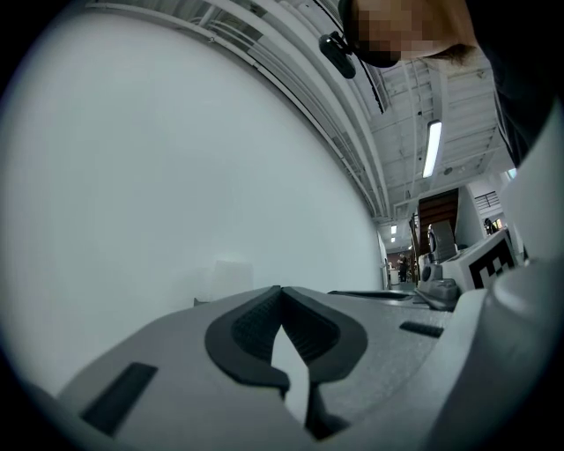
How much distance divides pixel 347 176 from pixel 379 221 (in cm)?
281.9

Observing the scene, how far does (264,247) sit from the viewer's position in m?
0.434

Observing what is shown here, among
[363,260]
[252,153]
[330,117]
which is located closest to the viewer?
[252,153]

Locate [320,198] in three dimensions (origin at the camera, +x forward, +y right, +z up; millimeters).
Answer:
(856, 258, 174)

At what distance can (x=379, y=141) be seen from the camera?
1553mm

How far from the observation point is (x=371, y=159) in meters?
1.576

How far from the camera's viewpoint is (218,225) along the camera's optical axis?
1.095ft

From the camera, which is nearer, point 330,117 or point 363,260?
point 330,117

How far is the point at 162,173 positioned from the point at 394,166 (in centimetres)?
311.3

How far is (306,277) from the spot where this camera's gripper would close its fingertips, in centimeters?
50.1

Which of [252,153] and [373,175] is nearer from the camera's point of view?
[252,153]

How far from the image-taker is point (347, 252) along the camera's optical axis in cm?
104.2

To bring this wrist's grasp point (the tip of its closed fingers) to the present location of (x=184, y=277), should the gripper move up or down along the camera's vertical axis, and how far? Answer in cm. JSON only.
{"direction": "down", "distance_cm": 6.4}

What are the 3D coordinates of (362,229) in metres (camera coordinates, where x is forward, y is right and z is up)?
(1.765, 1.184, -0.071)

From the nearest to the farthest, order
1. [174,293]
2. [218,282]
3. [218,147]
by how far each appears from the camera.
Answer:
[174,293] < [218,282] < [218,147]

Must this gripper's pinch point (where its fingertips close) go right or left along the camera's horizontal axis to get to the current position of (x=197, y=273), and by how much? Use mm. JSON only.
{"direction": "left", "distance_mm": 203}

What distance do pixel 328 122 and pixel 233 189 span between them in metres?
1.428

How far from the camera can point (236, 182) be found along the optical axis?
405 mm

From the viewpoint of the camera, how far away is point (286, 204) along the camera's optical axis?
0.576m

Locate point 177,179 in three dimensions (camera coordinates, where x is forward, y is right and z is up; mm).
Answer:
(274, -261, 114)

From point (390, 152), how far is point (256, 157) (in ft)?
8.087

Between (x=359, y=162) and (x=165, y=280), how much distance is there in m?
2.317

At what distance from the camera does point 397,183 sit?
2349 mm

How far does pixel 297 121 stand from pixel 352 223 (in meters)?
1.142

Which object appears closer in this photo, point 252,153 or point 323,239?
point 252,153

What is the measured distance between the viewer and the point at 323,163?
1.119m

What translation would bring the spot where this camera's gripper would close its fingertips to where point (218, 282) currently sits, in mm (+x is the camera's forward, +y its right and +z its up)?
(186, -165, -90)
